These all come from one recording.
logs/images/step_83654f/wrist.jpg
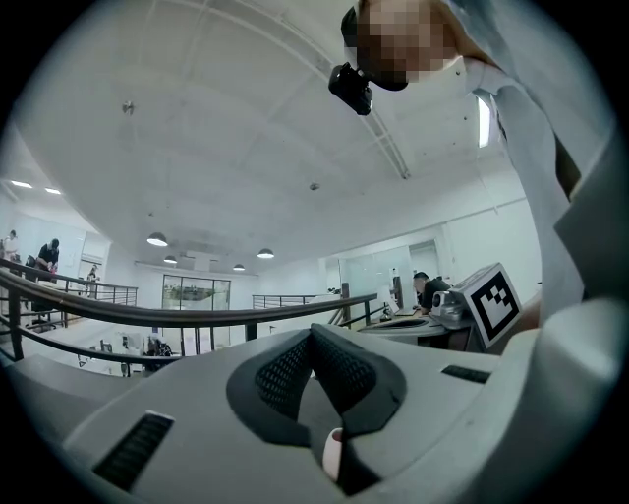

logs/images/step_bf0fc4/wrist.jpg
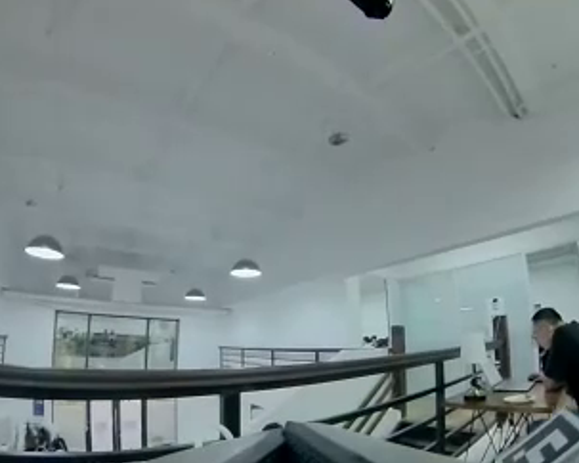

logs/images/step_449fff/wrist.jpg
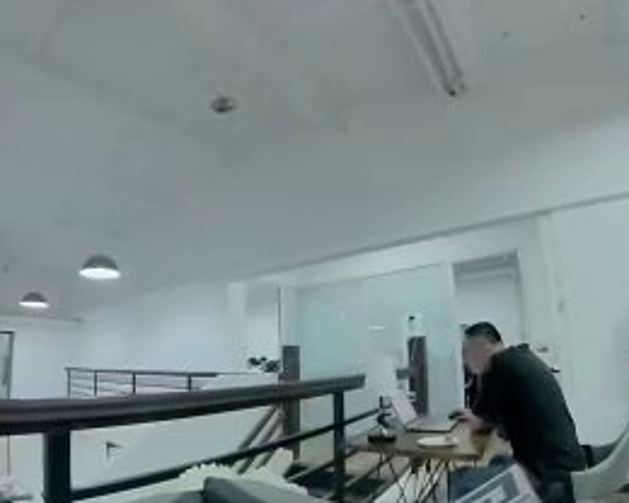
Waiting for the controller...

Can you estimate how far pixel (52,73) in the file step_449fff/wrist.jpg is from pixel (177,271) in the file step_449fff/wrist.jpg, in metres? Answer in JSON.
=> {"value_m": 2.95}
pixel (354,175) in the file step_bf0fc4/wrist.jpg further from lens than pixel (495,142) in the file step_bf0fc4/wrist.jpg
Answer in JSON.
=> {"value": true}
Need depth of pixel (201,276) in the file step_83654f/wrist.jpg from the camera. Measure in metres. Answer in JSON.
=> {"value_m": 5.82}
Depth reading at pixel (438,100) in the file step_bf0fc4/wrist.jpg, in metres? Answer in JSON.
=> {"value_m": 2.95}
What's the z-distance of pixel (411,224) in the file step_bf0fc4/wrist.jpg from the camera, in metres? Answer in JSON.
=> {"value_m": 3.61}
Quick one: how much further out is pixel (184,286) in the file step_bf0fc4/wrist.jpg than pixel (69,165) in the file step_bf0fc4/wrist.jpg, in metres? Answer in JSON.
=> {"value_m": 3.15}
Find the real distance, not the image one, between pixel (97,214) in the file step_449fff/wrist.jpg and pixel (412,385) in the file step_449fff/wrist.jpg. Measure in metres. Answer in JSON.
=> {"value_m": 4.86}
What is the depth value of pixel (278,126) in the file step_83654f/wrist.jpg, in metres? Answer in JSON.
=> {"value_m": 1.95}
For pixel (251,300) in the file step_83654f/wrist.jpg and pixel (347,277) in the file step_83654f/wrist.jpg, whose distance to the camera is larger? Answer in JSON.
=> {"value": "pixel (251,300) in the file step_83654f/wrist.jpg"}
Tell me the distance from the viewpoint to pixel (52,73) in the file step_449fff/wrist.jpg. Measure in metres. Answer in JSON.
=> {"value_m": 2.56}
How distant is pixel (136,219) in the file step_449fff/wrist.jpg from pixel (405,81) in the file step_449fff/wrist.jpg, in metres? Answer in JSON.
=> {"value_m": 4.24}
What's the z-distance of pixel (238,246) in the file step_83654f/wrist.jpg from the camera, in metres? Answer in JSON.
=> {"value_m": 6.18}
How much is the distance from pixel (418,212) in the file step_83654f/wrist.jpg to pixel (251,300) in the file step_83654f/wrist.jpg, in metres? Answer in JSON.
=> {"value_m": 7.08}
